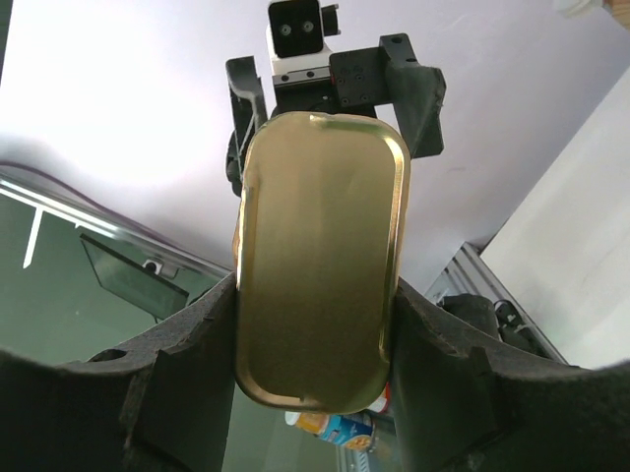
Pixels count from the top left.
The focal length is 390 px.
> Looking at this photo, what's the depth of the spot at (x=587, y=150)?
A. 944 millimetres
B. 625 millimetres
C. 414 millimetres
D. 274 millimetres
B
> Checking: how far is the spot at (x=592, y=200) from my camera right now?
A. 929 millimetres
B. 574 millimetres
B
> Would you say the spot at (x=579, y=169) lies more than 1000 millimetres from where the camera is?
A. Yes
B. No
B
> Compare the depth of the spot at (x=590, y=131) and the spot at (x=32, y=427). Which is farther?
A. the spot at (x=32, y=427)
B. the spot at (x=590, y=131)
B
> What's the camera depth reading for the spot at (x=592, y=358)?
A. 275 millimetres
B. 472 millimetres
B
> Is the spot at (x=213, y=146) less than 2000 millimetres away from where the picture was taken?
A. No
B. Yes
B
